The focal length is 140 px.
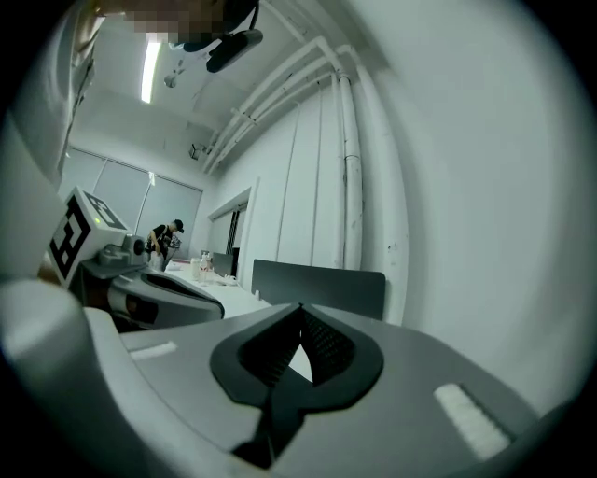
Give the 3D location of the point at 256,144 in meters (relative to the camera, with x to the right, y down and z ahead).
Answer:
(-0.688, -1.379, 1.847)

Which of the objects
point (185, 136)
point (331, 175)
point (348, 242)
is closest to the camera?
point (348, 242)

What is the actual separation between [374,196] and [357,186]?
0.326 ft

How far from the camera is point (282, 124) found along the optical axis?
4.788 ft

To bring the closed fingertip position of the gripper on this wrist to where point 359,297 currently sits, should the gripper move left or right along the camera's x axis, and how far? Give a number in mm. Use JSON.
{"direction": "right", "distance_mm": 222}

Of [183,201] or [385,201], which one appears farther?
[183,201]

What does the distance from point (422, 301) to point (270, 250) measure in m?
0.974

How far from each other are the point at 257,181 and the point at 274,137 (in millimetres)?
622

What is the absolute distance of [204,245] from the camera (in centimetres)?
278.4

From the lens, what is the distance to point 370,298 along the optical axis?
1.470 ft

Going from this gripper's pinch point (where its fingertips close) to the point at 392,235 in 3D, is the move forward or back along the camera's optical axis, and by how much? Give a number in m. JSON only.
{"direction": "forward", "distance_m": 0.377}

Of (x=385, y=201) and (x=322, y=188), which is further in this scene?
(x=322, y=188)

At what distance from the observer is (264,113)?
1.428m

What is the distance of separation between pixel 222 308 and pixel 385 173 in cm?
70.7

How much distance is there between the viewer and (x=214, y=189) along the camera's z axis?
2.911 metres

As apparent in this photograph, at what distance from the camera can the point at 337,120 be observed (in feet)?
2.547

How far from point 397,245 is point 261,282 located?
79.2 cm

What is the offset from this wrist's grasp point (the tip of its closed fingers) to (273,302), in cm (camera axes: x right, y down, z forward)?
(-15.7, 33.8, 66.5)

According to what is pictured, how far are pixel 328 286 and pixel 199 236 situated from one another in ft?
10.449

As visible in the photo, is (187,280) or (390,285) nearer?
(390,285)

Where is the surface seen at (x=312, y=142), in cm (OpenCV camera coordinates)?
(8.4, -76.0, 102.0)

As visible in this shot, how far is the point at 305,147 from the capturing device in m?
1.056

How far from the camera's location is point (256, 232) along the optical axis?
4.093 feet

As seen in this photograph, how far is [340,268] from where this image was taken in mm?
596

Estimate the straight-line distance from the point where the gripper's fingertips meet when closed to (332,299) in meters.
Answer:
0.501

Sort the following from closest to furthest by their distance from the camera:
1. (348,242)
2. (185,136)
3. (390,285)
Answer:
(390,285) → (348,242) → (185,136)

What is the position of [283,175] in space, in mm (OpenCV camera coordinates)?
(-162, -522, 1169)
